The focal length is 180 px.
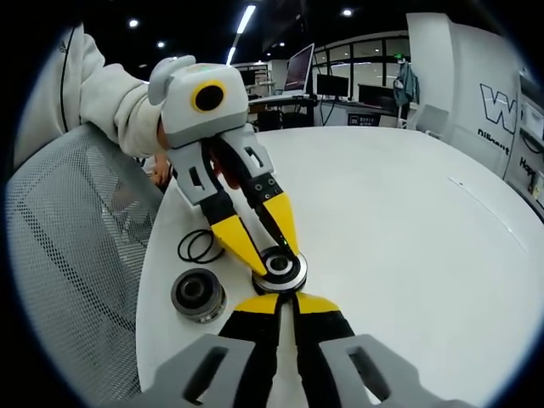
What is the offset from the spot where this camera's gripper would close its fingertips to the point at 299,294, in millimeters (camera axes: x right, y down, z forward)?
(9, -7, -19)

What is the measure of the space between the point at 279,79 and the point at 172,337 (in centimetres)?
605.2

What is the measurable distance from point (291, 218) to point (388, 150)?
419 mm

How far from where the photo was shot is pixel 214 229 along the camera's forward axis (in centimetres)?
12.0

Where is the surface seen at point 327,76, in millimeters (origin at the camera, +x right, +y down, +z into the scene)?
(705, -1962, 2064)

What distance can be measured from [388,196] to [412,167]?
0.184 m

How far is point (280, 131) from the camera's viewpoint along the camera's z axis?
54.3 centimetres

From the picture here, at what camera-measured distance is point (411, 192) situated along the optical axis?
23.2 centimetres

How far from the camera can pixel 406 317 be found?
0.094 metres

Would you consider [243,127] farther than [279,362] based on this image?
Yes

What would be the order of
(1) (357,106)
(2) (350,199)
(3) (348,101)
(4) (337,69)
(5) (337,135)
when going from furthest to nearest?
(4) (337,69) → (3) (348,101) → (1) (357,106) → (5) (337,135) → (2) (350,199)

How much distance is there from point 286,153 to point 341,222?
22.8cm

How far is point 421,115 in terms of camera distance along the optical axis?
1.487 meters

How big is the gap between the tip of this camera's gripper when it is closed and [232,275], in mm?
47

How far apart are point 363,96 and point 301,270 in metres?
3.733

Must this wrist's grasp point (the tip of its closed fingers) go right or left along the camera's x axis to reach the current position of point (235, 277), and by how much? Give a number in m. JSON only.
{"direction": "left", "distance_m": 0.041}

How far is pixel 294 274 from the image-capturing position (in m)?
0.121

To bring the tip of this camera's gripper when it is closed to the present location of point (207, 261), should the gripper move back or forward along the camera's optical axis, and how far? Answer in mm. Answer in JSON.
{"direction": "forward", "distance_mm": 28}

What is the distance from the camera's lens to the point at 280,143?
43.2cm

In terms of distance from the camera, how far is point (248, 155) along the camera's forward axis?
14.6 centimetres

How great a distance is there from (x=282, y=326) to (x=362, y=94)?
3807mm

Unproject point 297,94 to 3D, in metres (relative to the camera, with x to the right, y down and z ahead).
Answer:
(0.071, -0.453, 0.610)

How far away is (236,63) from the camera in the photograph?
4177mm

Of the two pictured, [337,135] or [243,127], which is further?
[337,135]

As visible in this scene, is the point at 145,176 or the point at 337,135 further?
the point at 337,135

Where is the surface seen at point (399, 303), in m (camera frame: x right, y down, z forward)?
(0.095, 0.076, 0.105)

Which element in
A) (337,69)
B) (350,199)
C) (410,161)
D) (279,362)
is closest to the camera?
(279,362)
